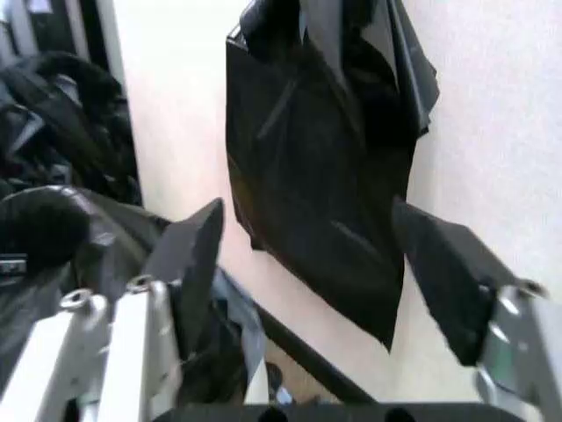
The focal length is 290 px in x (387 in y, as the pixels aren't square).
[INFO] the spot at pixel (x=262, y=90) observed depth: 39 cm
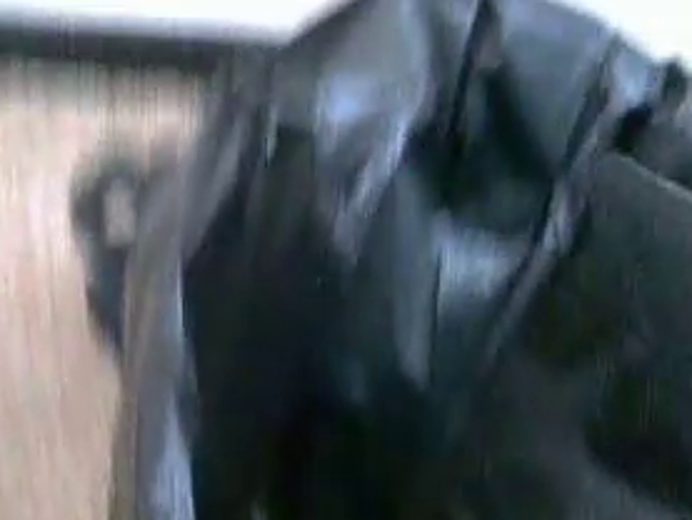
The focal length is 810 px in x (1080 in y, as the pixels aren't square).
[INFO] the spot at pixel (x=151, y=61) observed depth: 54 cm
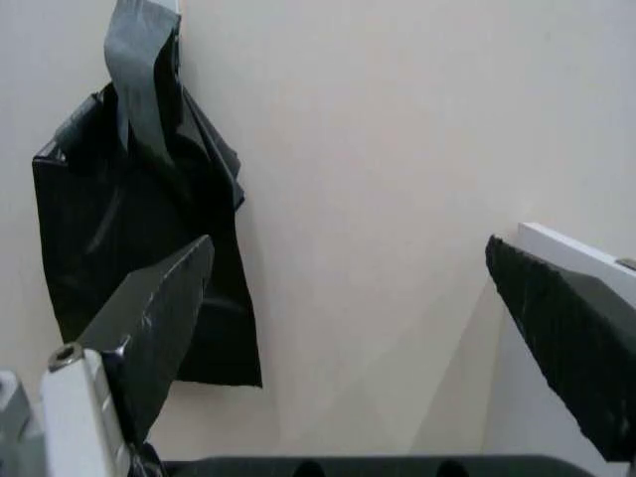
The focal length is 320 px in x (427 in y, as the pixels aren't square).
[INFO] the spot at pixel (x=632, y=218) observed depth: 53 cm
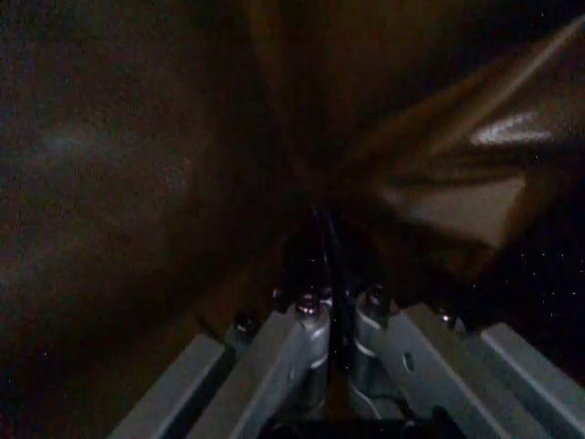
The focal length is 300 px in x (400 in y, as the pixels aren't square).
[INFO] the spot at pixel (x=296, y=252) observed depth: 11 cm
